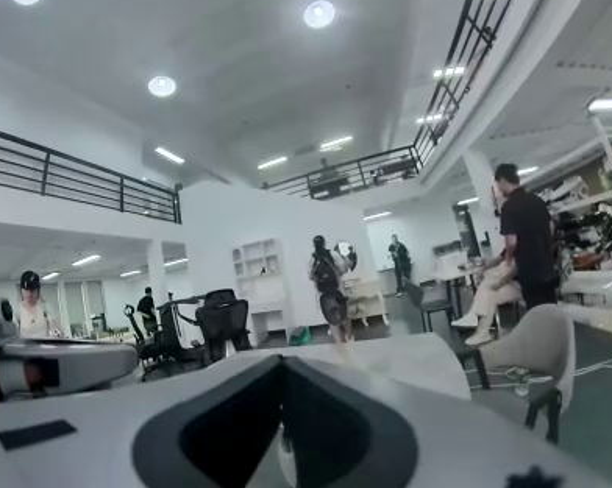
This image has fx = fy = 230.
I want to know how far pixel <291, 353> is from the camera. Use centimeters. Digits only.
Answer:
123.3
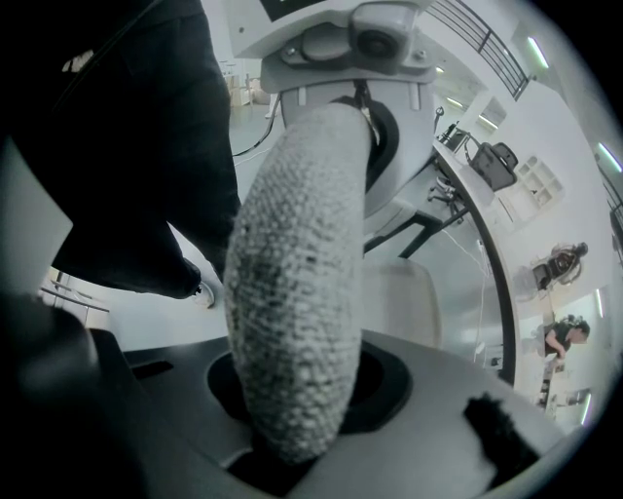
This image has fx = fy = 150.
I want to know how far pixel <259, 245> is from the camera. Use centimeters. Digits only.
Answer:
7.3
